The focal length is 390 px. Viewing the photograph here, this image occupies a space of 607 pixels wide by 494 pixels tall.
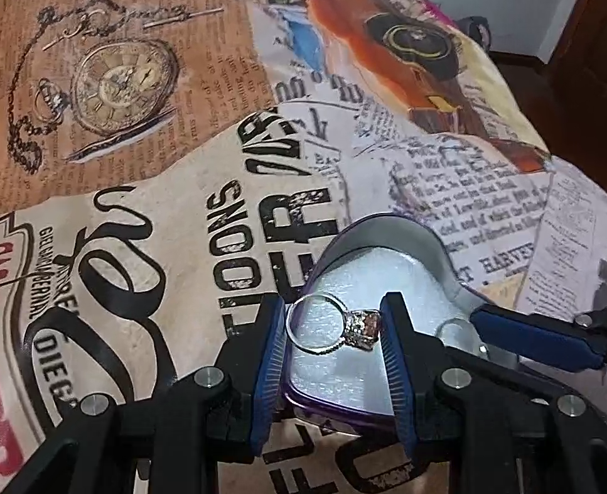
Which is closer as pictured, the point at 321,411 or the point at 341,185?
the point at 321,411

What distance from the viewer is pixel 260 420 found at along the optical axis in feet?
0.247

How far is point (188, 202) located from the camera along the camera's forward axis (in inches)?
8.80

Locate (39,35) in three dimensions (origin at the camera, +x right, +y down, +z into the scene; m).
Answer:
(-0.315, -0.230, 0.319)

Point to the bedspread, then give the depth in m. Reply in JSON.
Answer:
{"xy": [114, 256], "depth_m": 0.202}

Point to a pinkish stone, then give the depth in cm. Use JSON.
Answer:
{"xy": [327, 328], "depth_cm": 15.1}

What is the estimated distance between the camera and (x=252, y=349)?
93 mm

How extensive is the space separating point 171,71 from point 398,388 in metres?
0.390

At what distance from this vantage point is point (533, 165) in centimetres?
26.2

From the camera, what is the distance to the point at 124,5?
37.3 centimetres

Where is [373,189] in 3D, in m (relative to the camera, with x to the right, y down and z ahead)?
(0.041, -0.034, 0.223)

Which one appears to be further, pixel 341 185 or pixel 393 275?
pixel 341 185

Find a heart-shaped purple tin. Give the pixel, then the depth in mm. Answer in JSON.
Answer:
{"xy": [384, 227], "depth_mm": 179}

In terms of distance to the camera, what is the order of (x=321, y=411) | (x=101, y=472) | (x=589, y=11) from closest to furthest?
(x=101, y=472) < (x=321, y=411) < (x=589, y=11)

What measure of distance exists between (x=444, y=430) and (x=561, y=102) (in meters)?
2.134

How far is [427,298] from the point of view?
0.168m

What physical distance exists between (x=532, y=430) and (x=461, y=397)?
0.017 metres

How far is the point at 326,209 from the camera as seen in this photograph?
0.676ft

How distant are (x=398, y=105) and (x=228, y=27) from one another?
22.9cm

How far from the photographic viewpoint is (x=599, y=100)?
1.381 m
